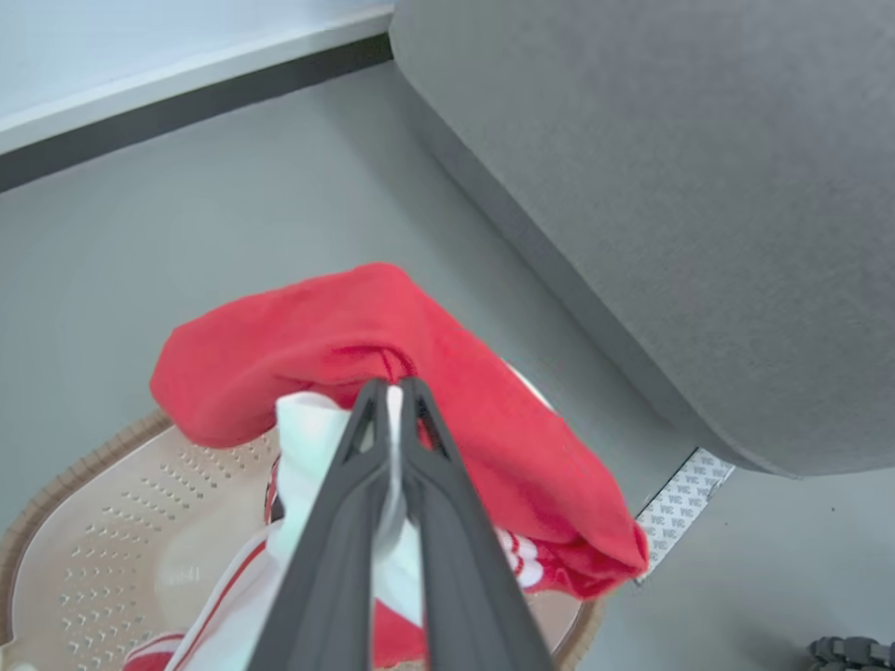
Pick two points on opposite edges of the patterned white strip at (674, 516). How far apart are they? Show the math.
Real span ≈ 4.9 cm
Opposite edges: (652, 498), (689, 528)
Span in the image = √((689 - 652)² + (528 - 498)²) = 48 px
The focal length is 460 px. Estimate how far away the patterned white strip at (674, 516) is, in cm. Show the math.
Distance from the camera = focal length × real span / span in the image = 460 × 4.9 / 48 = 47.0 cm
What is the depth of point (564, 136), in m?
0.320
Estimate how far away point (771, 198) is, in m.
0.247
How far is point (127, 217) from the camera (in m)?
0.466
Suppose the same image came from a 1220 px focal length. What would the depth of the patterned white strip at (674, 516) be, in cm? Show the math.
Distance from the camera = focal length × real span / span in the image = 1220 × 4.9 / 48 = 124.5 cm
